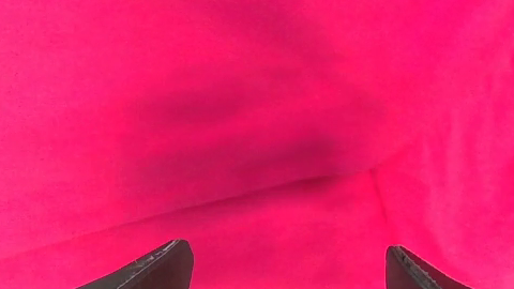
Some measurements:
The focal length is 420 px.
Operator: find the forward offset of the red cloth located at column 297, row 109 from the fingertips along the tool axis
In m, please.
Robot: 0.065
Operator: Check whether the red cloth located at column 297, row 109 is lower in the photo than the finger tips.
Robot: no
